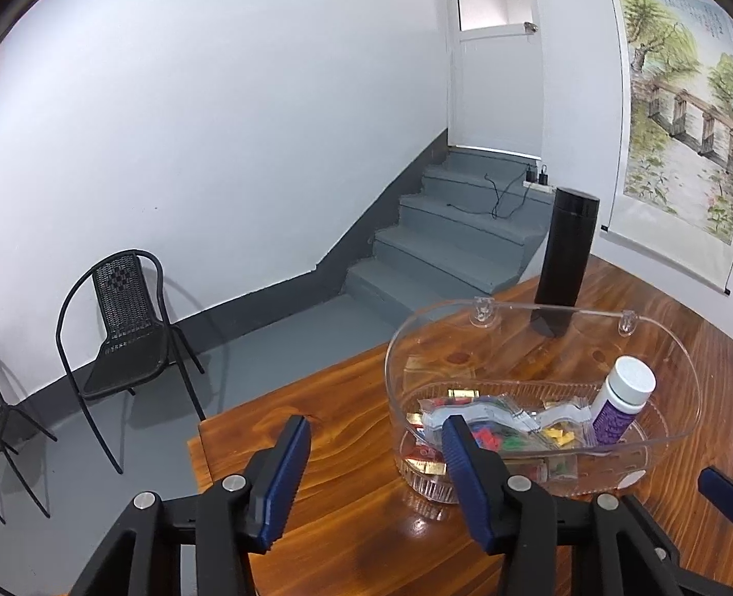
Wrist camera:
Which sits closer to the camera, the point at (221, 375) or the point at (272, 551), in this frame?
(A) the point at (272, 551) (B) the point at (221, 375)
A
In this image, is the point at (580, 273) over 0.2 m away from the camera?
(A) No (B) Yes
B
Please tell me the depth of the point at (359, 78) as seen from the camera.
(A) 1.49 m (B) 2.81 m
A
Give the depth of the point at (275, 165) relative to the camera.
(A) 1.46 m (B) 0.40 m (C) 0.76 m (D) 2.79 m
A
Determine whether the point at (227, 209) is positioned at a distance of less than 1 m from the camera.
(A) Yes (B) No
B
